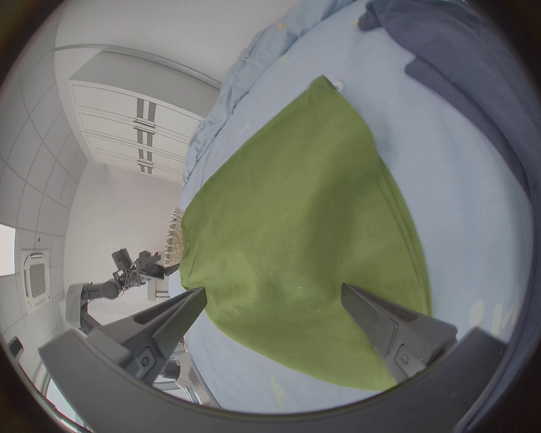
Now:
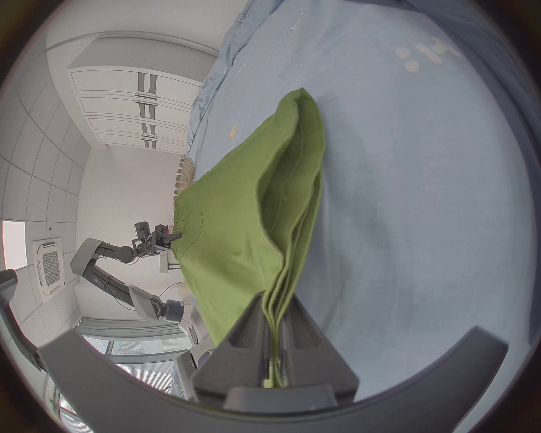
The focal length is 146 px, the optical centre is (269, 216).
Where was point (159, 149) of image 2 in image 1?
[155, 175]
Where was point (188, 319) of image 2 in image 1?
[185, 379]
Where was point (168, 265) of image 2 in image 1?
[156, 293]
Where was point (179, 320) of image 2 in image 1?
[175, 378]
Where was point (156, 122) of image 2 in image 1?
[153, 149]
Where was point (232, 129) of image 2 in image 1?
hidden
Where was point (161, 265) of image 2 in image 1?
[148, 293]
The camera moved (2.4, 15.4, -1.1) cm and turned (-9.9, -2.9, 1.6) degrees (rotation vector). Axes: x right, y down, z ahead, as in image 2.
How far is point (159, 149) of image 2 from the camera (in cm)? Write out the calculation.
In image 1: (155, 175)
Lens distortion: too large to triangulate
Depth by eye ≈ 195.0 cm
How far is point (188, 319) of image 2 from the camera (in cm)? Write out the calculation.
In image 1: (185, 379)
Lens distortion: too large to triangulate
Depth by eye ≈ 40.7 cm
